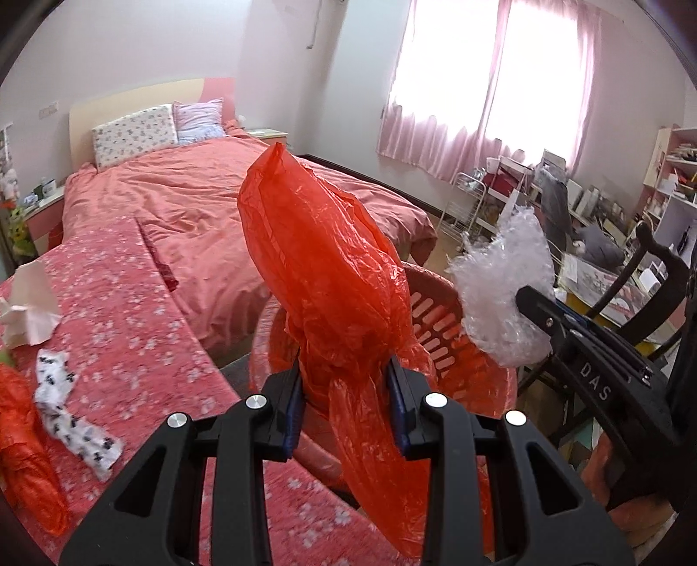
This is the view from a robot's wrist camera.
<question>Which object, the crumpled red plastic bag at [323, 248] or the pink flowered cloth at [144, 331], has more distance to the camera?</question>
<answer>The pink flowered cloth</answer>
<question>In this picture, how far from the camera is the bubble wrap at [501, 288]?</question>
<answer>15.7 centimeters</answer>
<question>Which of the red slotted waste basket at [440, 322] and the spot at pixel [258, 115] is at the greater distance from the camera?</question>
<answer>The spot at pixel [258, 115]</answer>
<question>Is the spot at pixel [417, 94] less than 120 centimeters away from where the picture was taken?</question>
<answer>No</answer>
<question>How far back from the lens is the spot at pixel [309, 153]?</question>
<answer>299.4 centimeters</answer>
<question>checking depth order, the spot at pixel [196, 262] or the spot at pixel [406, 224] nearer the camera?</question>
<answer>The spot at pixel [196, 262]</answer>
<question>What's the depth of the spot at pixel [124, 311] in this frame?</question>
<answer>20.1 centimeters</answer>
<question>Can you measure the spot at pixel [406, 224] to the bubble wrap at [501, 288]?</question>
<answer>95.8 centimeters</answer>
